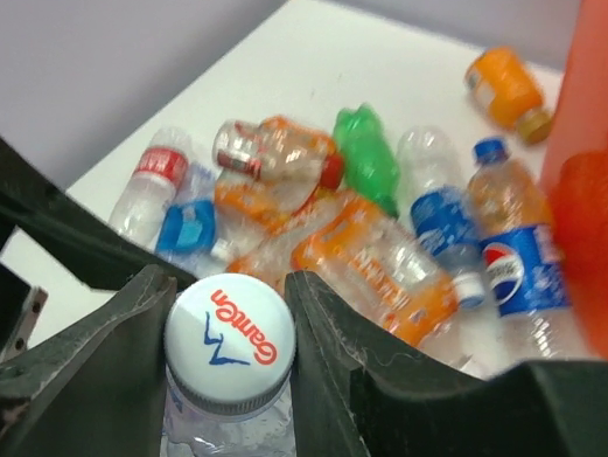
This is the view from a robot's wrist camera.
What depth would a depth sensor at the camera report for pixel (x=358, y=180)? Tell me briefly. The z-distance from the camera to pixel (x=358, y=180) is 22.7 in.
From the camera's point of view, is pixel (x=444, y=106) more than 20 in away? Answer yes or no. yes
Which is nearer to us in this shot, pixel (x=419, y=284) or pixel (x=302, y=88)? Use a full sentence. When pixel (x=419, y=284) and pixel (x=302, y=88) are compared by distance to the camera, the closer is pixel (x=419, y=284).
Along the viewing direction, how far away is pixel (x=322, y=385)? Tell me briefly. The picture puts pixel (x=322, y=385) at a depth of 3.4 in.
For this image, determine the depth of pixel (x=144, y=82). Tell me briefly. Along the camera's viewing axis, pixel (x=144, y=82) is 30.7 in out.
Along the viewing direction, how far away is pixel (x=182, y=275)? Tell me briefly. The depth of pixel (x=182, y=275) is 9.2 in.
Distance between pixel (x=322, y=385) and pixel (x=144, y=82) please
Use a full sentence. A straight line from pixel (x=322, y=385) to pixel (x=144, y=82) would be 30.9 in long.
